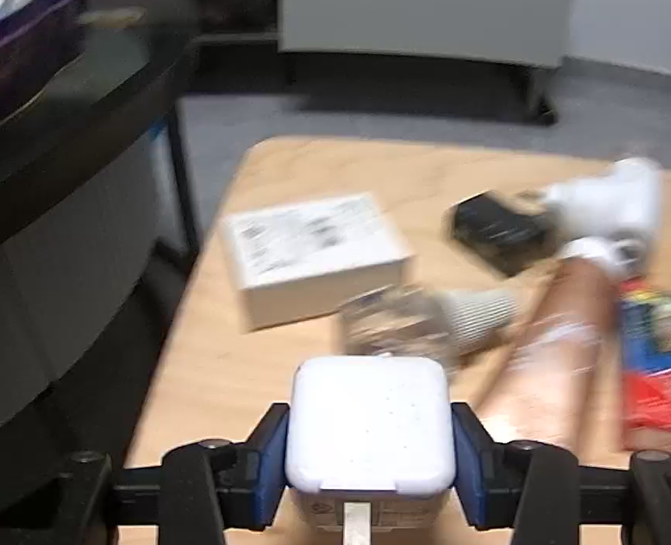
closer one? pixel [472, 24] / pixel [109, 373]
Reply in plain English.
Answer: Pixel [109, 373] sits closer.
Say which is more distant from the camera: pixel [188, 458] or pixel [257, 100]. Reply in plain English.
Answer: Pixel [257, 100] is further.
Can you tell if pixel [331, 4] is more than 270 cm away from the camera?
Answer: No
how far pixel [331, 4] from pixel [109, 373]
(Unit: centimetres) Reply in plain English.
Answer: Roughly 84.0 cm.
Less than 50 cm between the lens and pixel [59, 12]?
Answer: Yes
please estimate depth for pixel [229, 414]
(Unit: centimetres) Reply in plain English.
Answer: Looks like 22.7 cm.
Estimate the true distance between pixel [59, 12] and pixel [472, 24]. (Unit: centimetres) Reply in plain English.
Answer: Just about 98.0 cm.
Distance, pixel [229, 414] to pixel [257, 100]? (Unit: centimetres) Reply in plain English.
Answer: Roughly 128.0 cm.
